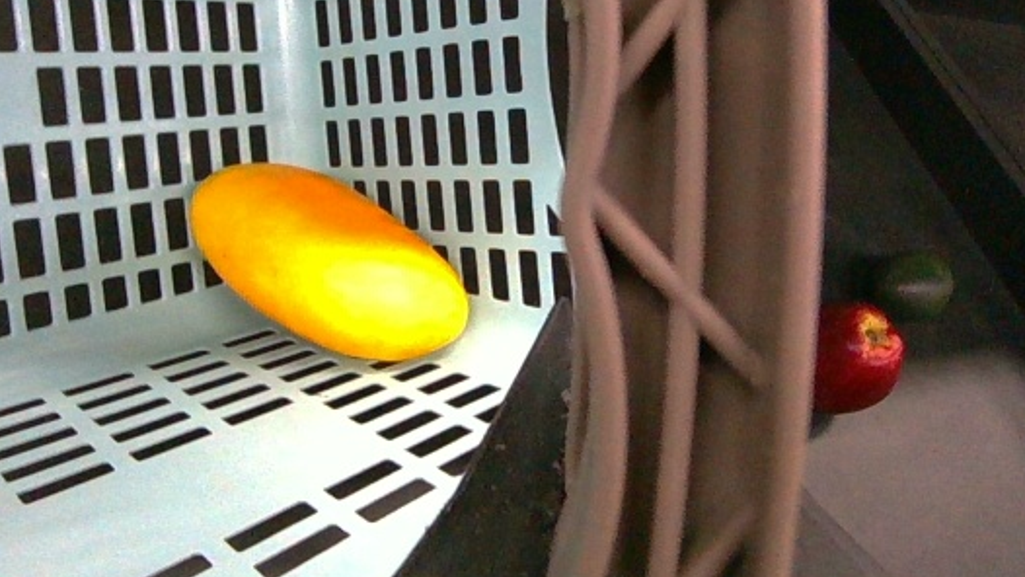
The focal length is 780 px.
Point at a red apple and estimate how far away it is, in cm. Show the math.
Position in the image: (858, 340)
Endpoints: (855, 411), (863, 304)
Size in the image = √((863 − 855)² + (411 − 304)²) = 107 px
Physical size ≈ 7.9 cm
Depth = focal length × physical size / size in the image = 780 × 7.9 / 107 = 57.6 cm
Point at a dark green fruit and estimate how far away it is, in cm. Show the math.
Position in the image: (912, 285)
Endpoints: (871, 289), (954, 282)
Size in the image = √((954 − 871)² + (289 − 282)²) = 83 px
Physical size ≈ 7.0 cm
Depth = focal length × physical size / size in the image = 780 × 7.0 / 83 = 65.8 cm
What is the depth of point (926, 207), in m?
0.855
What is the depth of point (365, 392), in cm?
26.7
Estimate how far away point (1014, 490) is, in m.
0.645
